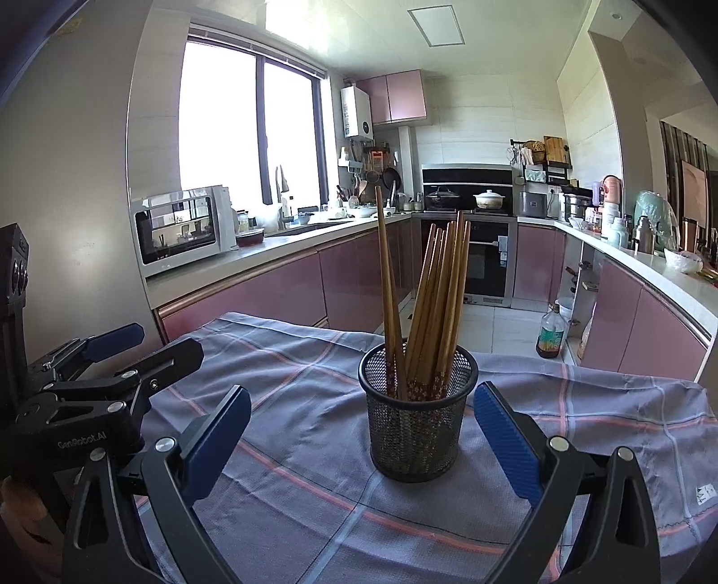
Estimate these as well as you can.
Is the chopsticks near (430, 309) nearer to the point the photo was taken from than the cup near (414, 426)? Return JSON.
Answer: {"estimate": false}
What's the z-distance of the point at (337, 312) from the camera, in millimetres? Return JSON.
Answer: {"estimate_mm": 1342}
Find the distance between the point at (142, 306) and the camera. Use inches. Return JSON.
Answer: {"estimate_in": 17.2}
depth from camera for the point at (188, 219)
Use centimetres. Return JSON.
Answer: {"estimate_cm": 73.2}
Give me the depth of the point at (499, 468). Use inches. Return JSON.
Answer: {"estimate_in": 7.5}
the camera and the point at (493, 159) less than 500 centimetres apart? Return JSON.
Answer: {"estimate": true}
